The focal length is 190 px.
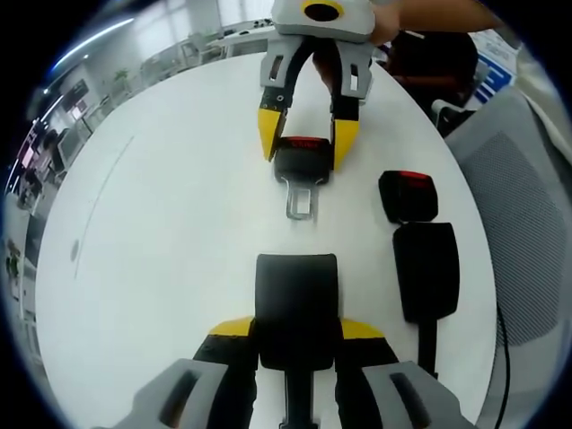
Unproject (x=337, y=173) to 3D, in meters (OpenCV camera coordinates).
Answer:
(0.048, -0.039, 0.175)

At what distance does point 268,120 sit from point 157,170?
15.7 centimetres

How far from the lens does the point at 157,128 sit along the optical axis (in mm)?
252

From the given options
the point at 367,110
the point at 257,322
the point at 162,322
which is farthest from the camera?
the point at 367,110

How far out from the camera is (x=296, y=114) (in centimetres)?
22.5

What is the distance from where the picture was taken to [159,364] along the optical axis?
9.8 centimetres

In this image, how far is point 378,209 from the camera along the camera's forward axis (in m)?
0.155

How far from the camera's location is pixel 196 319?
120 millimetres

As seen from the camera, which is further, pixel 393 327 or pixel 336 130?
pixel 336 130

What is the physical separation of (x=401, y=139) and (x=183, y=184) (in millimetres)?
268

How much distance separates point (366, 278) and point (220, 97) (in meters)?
0.339

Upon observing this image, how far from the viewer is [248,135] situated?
20.9cm

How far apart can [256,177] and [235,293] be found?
105mm

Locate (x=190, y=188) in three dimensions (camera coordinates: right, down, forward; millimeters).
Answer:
(-98, -27, 177)

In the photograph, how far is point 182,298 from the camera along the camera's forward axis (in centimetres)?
12.8

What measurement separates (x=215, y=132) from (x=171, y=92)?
1.013ft

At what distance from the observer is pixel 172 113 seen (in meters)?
0.270

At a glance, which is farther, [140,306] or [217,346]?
[140,306]

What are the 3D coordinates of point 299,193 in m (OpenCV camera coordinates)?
(0.012, -0.018, 0.164)

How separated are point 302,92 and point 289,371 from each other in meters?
0.333

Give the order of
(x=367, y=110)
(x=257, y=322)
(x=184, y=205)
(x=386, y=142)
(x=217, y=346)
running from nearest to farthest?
1. (x=217, y=346)
2. (x=257, y=322)
3. (x=184, y=205)
4. (x=386, y=142)
5. (x=367, y=110)

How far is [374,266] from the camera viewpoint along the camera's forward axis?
0.132 metres

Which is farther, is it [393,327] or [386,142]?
[386,142]
